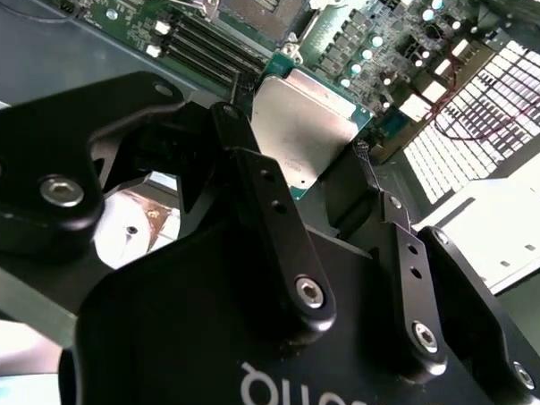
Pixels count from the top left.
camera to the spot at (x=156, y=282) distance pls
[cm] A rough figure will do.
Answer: 6 cm
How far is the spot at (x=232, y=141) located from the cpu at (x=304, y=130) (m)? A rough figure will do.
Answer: 0.06 m
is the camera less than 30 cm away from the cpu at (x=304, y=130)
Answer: Yes
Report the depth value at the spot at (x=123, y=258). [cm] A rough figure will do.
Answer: 48 cm
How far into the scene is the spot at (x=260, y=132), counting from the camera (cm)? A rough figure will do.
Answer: 15 cm
